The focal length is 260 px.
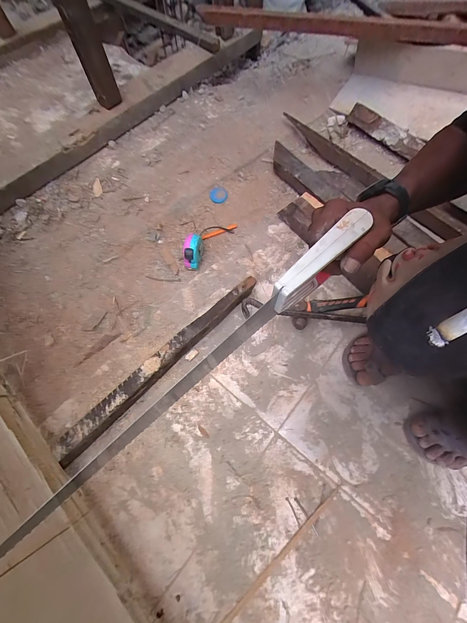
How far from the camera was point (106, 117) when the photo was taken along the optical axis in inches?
34.43

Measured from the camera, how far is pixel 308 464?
53.3cm

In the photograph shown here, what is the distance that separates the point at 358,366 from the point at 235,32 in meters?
1.24

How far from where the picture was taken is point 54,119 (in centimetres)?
96.2

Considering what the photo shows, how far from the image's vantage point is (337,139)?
0.90 meters

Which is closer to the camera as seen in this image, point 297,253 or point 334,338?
point 334,338

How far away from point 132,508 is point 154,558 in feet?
0.30

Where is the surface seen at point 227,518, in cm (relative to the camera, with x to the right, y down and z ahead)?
(-1.0, 39.2, 50.1)

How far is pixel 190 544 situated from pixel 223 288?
0.53m

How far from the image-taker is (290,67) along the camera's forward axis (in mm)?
1060

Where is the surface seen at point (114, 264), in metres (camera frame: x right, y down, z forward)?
(-0.328, -0.129, 0.731)

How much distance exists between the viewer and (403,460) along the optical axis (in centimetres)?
53.3

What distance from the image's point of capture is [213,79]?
3.898 ft

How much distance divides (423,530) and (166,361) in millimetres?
581

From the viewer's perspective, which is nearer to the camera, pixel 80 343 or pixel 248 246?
pixel 80 343

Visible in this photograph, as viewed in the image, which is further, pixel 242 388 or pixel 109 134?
pixel 109 134

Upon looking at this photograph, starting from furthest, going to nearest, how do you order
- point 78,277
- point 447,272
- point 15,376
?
point 78,277, point 15,376, point 447,272

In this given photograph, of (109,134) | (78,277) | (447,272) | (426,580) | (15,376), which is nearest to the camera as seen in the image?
(447,272)

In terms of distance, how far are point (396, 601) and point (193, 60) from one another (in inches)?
63.81

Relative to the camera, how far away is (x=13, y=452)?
412 millimetres

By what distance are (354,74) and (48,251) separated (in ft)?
3.77

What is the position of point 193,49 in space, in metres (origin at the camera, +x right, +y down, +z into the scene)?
(-0.156, -1.026, 1.039)

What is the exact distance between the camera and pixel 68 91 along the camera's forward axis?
1.03 metres
